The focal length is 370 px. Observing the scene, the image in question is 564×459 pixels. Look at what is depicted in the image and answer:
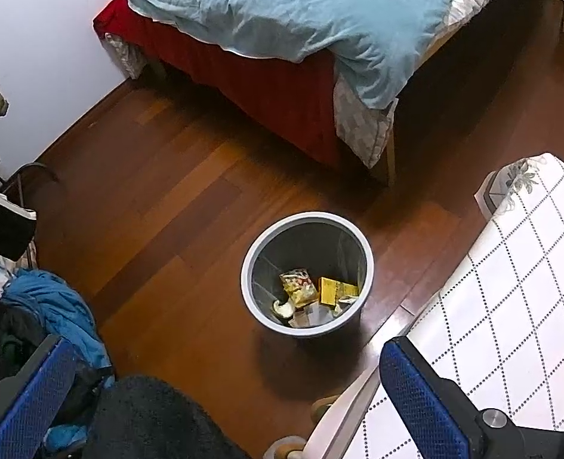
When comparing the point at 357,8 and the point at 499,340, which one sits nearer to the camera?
the point at 499,340

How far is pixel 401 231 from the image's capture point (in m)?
0.960

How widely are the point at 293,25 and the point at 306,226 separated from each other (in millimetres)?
427

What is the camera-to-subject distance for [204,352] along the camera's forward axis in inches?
35.56

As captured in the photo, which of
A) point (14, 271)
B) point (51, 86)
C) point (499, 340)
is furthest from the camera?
point (51, 86)

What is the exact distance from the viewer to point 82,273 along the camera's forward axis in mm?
1153

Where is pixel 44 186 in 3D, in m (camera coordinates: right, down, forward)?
(-1.147, -0.218, 1.525)

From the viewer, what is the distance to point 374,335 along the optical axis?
0.829 meters

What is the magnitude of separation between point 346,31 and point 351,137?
0.268m

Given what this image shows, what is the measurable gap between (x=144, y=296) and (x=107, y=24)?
1327 mm

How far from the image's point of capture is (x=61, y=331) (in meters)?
0.818

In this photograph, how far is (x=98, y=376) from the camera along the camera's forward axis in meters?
0.776

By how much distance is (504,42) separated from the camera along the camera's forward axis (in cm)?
129.7

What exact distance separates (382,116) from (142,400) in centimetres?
69.5

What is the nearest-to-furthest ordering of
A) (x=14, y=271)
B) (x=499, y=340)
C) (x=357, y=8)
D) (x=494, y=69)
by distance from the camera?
(x=499, y=340)
(x=357, y=8)
(x=14, y=271)
(x=494, y=69)

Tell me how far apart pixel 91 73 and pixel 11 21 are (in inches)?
20.98

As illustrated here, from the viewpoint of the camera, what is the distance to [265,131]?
1.304 meters

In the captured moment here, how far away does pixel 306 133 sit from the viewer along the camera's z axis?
100.2 cm

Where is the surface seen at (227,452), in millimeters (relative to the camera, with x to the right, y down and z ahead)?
(-67, 317, 454)

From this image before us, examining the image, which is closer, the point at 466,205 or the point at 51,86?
the point at 466,205

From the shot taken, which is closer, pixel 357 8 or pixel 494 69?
pixel 357 8

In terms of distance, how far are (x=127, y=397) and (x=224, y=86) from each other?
103.9 cm

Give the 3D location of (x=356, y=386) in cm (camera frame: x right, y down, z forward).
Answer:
(9.1, 17.9, 39.5)
